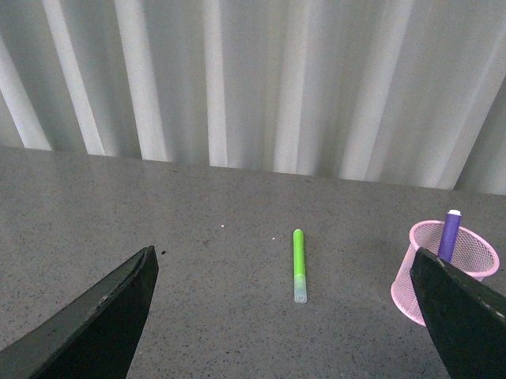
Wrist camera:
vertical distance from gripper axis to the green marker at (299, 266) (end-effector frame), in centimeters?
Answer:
23.5 down
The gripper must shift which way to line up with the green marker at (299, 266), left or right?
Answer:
right
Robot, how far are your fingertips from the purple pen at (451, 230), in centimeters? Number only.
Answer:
34.6
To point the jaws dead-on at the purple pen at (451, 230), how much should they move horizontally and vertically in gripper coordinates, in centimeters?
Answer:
22.3 right / 15.1 down
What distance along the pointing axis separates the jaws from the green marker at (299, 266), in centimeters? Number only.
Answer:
24.9
